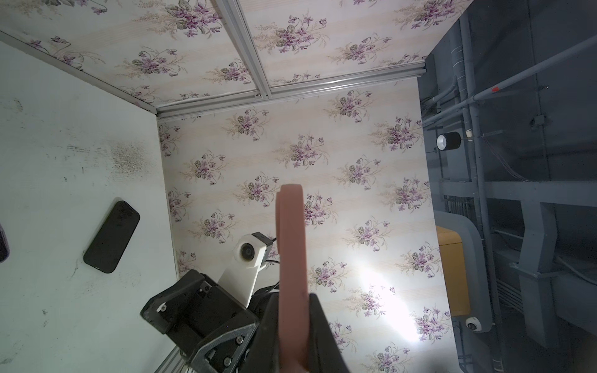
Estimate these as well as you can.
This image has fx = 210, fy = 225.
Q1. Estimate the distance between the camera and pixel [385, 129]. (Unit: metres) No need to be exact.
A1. 0.78 m

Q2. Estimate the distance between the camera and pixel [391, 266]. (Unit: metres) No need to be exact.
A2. 0.79 m

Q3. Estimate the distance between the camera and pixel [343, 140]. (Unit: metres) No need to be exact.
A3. 0.79 m

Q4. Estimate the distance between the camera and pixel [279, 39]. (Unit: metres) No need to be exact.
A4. 0.54 m

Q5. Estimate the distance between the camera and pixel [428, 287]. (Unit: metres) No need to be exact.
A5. 0.78 m

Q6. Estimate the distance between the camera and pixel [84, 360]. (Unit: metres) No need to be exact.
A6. 0.40 m

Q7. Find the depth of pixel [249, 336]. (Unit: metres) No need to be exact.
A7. 0.24 m

